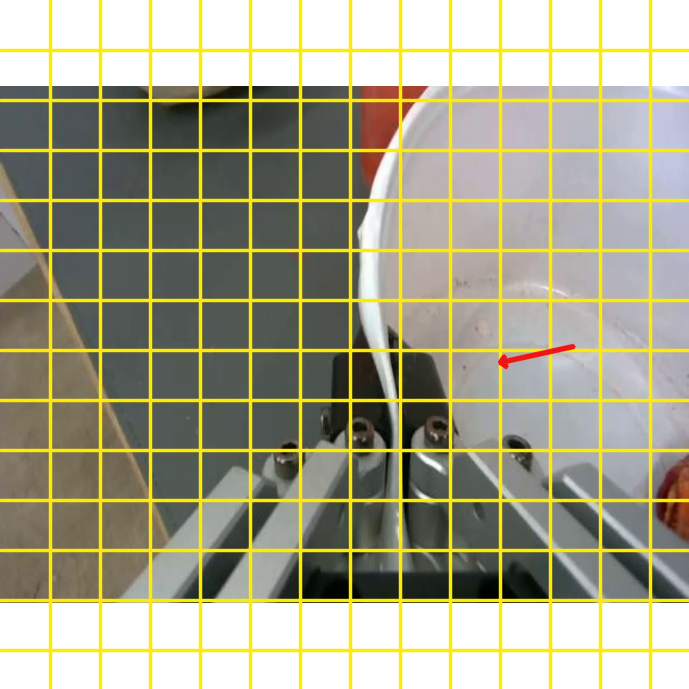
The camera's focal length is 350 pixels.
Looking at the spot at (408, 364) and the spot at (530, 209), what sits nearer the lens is the spot at (408, 364).
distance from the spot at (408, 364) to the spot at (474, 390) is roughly 0.083 meters
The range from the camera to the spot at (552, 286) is 0.187 meters.
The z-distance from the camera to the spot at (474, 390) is 0.181 meters.
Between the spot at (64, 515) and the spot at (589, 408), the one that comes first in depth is the spot at (589, 408).
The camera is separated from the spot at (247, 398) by 0.192 meters.
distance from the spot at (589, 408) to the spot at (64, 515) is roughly 1.092 meters
